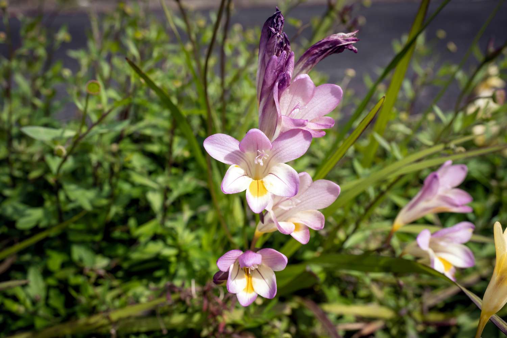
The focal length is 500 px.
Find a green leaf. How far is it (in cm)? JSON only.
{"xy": [175, 114], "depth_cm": 21.1}
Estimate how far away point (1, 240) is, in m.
0.283
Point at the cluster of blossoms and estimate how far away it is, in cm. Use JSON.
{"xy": [272, 154], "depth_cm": 16.2}
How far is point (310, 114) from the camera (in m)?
0.169
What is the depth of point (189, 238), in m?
0.253
